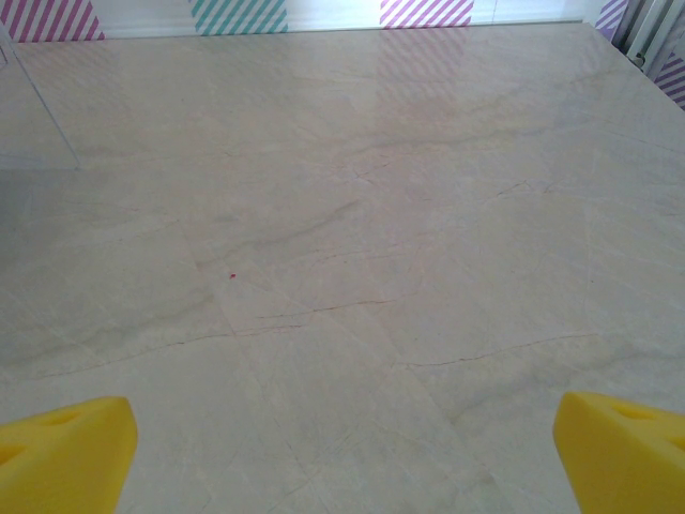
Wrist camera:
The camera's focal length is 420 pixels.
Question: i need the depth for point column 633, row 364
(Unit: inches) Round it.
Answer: Depth: 7 in.

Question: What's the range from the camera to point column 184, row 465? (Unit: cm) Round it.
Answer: Estimated at 15 cm.

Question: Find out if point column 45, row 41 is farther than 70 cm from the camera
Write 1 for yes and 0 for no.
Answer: 0

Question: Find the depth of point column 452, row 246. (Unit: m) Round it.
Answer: 0.22 m or so.

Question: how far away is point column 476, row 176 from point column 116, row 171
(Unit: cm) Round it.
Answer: ~23 cm

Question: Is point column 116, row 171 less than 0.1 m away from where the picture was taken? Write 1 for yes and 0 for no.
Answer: 0

